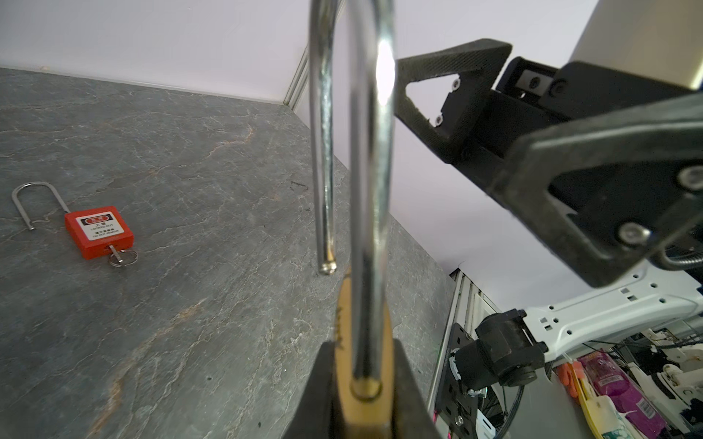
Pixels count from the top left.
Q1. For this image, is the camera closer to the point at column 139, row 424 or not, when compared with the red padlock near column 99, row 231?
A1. yes

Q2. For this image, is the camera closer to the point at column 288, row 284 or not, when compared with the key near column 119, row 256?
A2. no

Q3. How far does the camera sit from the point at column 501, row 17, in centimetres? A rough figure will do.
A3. 54 cm

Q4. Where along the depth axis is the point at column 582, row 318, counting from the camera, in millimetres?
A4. 337 mm

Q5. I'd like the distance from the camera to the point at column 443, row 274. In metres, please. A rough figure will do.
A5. 0.64 m

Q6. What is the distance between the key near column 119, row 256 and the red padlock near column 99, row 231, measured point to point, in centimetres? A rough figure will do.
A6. 3 cm

